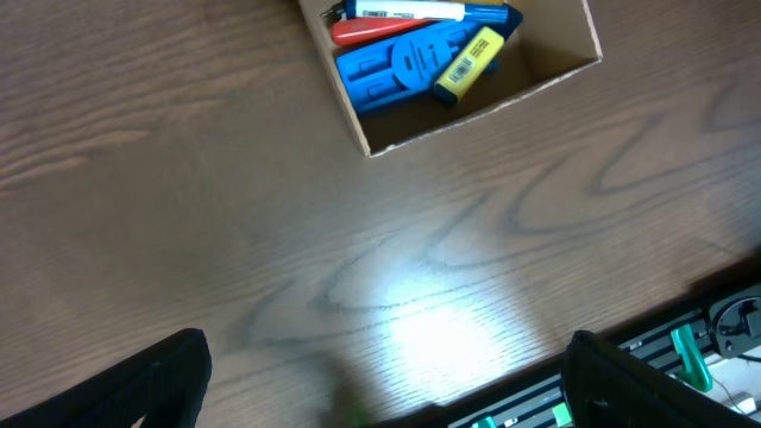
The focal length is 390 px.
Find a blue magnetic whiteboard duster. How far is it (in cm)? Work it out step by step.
Position in the image: (389, 70)
Edge pixels: (406, 35), (425, 91)
Size in pixels = √((425 − 406)² + (91 − 35)²) = 59 px
True size ≈ 5.1 cm
Depth = focal length × true size / size in pixels = 390 × 5.1 / 59 = 33.7 cm
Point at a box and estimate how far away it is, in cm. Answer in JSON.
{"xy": [551, 49], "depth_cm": 33.5}
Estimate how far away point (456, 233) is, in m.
0.394
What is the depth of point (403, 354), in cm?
40.7
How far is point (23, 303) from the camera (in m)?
0.364
